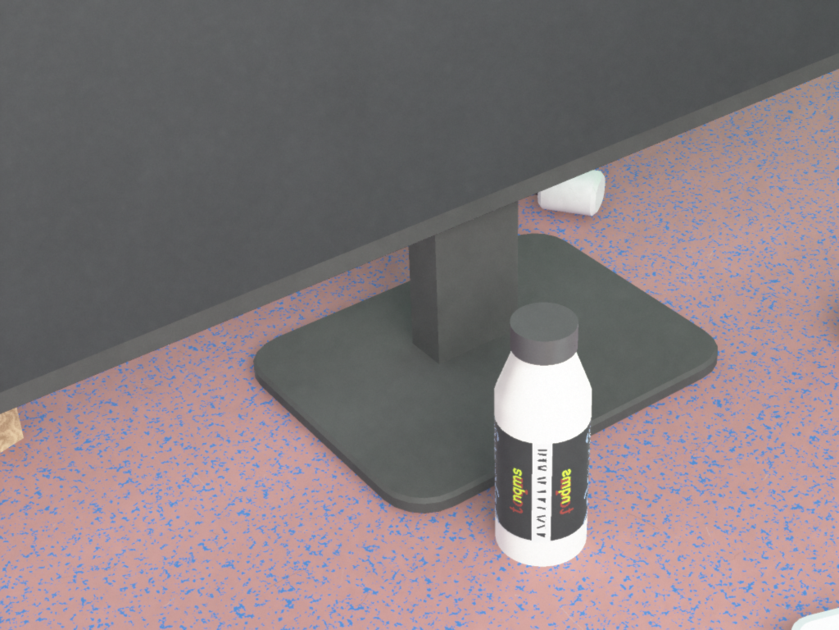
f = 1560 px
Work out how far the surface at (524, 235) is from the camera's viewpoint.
Seen from the camera, the surface at (524, 235) lies at a depth of 96.3cm.

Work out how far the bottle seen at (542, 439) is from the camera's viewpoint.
Seen from the camera, the bottle seen at (542, 439) lies at a depth of 69.6cm.

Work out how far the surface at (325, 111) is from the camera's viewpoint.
Seen from the camera, the surface at (325, 111) lies at a depth of 71.6cm.

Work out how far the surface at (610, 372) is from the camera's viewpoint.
Seen from the camera, the surface at (610, 372) lies at a depth of 84.5cm.

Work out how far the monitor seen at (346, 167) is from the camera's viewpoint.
Seen from the camera, the monitor seen at (346, 167) lies at a depth of 73.9cm.

